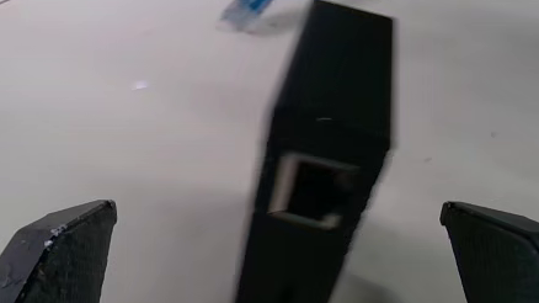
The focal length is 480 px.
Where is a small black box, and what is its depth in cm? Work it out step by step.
Pixel: (329, 136)
Edge pixels: (265, 158), (372, 185)
Size in pixels = √((372 - 265)² + (185 - 158)²) = 110 px
Real size ≈ 1.9 cm
Distance = focal length · real size / size in pixels = 480 · 1.9 / 110 = 8.3 cm
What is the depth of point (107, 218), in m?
0.09
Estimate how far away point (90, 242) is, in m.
0.09
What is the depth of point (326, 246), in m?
0.09
